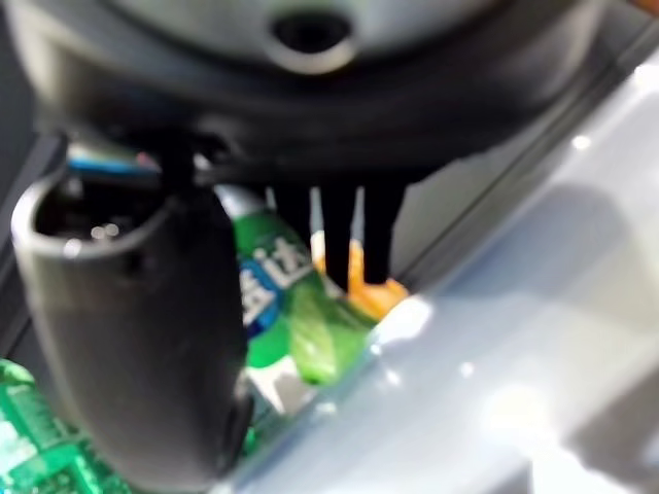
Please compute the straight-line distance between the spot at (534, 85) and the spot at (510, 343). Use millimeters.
44 millimeters

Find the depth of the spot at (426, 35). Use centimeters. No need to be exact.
4 centimeters

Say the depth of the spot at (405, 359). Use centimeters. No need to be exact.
6 centimeters

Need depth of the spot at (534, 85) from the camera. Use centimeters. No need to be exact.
5 centimeters

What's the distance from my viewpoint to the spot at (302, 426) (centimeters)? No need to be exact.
7 centimeters

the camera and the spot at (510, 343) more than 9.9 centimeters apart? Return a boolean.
False

